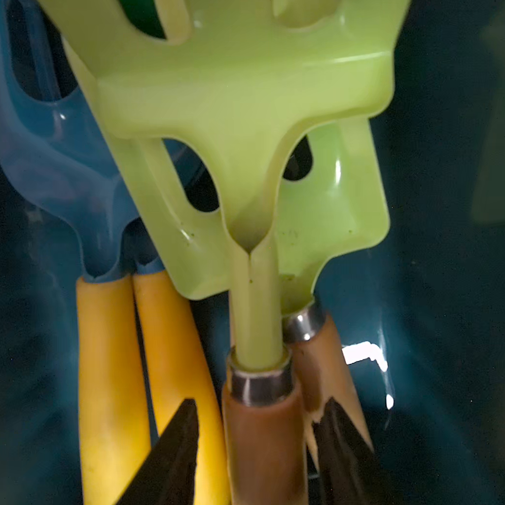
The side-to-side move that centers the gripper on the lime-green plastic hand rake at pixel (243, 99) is 0.3 centimeters to the left.
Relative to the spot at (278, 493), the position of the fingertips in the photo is higher.
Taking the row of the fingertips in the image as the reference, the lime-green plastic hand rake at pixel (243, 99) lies above it.
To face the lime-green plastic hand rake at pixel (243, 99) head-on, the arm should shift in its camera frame up.
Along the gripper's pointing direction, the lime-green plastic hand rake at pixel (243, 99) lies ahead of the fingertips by 1.8 centimeters.
